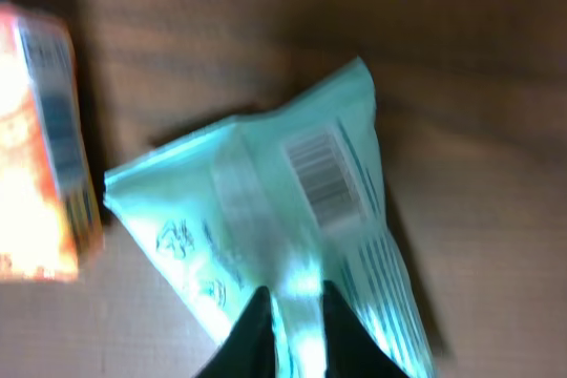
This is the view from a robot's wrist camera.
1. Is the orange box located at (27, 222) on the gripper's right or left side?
Left
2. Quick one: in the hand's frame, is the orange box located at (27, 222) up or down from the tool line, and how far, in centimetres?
2.4 cm up
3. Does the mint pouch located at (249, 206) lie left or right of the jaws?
Left
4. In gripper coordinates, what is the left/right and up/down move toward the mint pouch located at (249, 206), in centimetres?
1.1 cm left / 2.3 cm up
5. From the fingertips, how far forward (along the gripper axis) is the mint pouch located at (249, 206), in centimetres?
2.0 cm
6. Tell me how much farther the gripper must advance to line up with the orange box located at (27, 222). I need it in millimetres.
9 mm
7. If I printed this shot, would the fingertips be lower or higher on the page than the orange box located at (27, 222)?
Lower
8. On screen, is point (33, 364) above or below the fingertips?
Below
